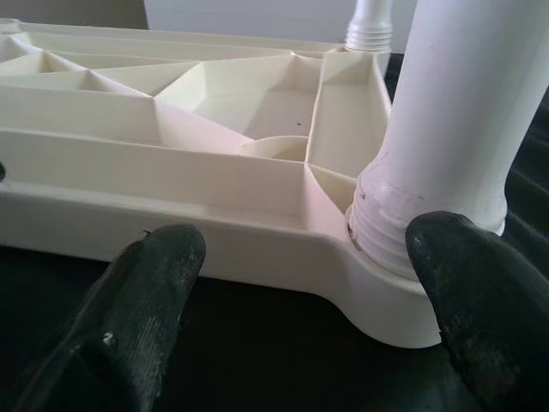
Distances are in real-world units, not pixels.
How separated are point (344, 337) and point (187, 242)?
0.08 metres

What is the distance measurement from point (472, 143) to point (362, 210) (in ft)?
0.12

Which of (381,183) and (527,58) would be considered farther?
(381,183)

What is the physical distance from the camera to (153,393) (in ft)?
0.21

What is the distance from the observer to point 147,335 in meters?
0.07

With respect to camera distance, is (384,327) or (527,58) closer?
(527,58)

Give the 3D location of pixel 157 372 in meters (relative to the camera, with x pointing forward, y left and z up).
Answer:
(0.067, 0.023, -0.033)

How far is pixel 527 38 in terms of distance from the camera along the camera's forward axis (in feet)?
0.24

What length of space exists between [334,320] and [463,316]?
0.07 m

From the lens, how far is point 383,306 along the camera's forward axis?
0.12m

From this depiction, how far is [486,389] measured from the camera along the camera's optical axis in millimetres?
65

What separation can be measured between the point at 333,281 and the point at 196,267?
60 mm

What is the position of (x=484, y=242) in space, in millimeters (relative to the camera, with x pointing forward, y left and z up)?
(75, -46, -9)

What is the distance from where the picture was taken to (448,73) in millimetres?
81

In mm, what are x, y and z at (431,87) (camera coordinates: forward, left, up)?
(85, -39, 28)

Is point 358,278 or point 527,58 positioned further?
point 358,278

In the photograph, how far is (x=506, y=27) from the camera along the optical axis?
7.2cm

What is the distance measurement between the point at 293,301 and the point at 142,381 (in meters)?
0.09

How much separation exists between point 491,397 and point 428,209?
1.95 inches

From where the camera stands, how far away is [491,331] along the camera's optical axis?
64mm

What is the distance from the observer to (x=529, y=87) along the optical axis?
8.0 cm
